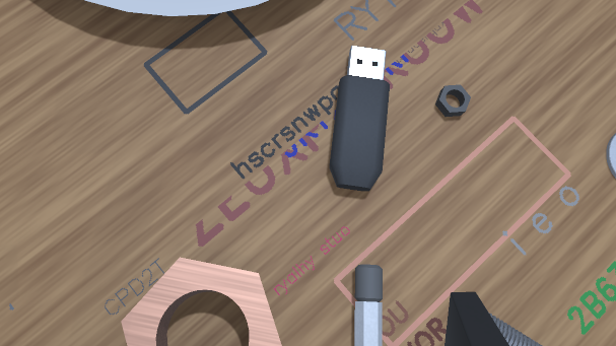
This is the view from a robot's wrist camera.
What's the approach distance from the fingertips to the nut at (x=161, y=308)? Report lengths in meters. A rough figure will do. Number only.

0.03

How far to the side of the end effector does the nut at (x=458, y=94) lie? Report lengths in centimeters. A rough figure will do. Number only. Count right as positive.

8

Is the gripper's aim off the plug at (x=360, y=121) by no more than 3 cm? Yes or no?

no

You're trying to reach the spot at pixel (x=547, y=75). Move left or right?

right

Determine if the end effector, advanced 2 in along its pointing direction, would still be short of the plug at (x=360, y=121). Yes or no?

yes

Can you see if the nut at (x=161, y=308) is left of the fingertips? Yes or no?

yes

